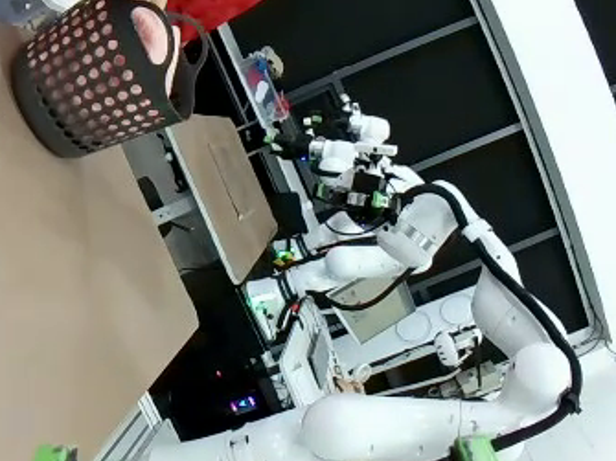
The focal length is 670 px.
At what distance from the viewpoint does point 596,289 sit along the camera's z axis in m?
4.504

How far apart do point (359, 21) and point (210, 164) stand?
2652mm

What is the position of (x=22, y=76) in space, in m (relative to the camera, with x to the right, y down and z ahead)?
(-0.390, -0.218, 0.850)

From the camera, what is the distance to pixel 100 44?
0.809m

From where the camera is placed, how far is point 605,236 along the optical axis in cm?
440.6

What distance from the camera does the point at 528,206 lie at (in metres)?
4.684

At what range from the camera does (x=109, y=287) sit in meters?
0.923

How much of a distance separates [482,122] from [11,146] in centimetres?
416.3

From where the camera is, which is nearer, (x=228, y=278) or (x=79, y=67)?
(x=79, y=67)

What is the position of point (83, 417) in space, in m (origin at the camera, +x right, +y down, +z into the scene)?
(-0.258, 0.215, 0.718)

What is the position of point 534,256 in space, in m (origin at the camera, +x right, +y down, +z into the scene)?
(1.679, 0.176, 4.765)

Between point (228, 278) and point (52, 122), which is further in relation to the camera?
point (228, 278)

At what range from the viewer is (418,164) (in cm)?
467.9

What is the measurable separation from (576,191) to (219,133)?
9.313 feet

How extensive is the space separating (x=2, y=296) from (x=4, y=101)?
1.007ft

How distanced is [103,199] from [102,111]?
215 millimetres

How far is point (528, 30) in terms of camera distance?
13.792ft

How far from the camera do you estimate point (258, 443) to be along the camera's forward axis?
3.446 feet

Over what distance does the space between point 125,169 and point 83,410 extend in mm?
561

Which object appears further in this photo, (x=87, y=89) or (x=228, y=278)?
(x=228, y=278)

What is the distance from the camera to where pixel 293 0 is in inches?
178.10
